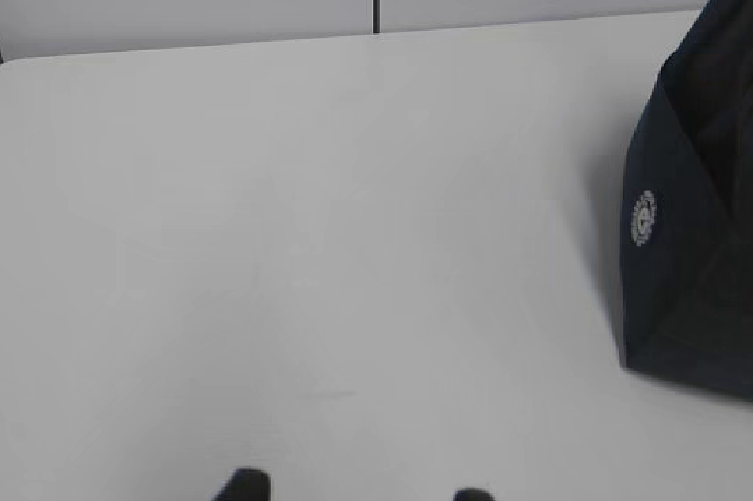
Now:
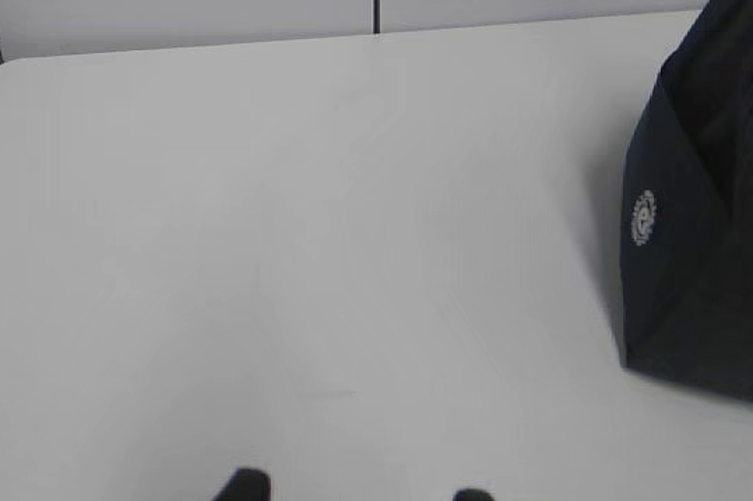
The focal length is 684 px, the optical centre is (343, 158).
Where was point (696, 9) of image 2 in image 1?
[696, 9]
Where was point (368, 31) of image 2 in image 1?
[368, 31]
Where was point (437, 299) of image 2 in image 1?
[437, 299]
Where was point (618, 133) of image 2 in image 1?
[618, 133]
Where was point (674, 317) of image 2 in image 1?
[673, 317]
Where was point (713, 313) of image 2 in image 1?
[712, 313]
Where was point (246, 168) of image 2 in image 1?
[246, 168]
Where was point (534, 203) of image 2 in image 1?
[534, 203]
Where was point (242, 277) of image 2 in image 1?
[241, 277]
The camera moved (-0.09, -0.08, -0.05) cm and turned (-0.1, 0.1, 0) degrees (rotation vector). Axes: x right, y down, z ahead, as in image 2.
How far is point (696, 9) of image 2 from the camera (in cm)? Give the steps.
Same point in image 1: (696, 9)
Lens distortion: small
Corrected for the turn = (696, 9) rotated by (0.1, -0.1, 0) degrees = (695, 8)
Shift in x = 695 - 696 = -1 px, too small to triangulate
Depth: about 71.8 cm
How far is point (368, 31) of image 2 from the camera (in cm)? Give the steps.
Same point in image 1: (368, 31)
Lens distortion: small
Corrected for the turn = (368, 31) rotated by (0.1, -0.1, 0) degrees = (367, 30)
Shift in x = 367 - 368 = -1 px, too small to triangulate
Depth: about 70.9 cm
